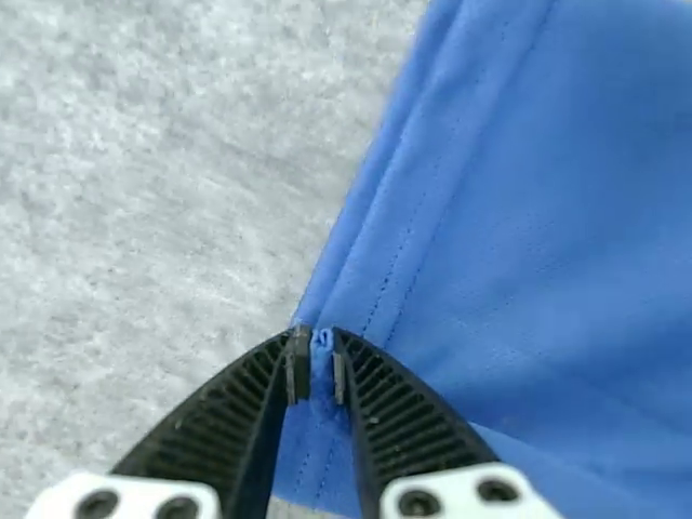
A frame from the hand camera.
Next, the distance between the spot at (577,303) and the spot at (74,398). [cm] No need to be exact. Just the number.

14

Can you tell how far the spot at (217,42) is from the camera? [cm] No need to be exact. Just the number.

12

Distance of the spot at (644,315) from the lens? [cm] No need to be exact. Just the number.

13

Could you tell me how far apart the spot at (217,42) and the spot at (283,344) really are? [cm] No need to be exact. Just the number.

8

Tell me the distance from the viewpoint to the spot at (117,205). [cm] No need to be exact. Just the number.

13

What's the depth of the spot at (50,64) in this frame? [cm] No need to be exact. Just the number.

12

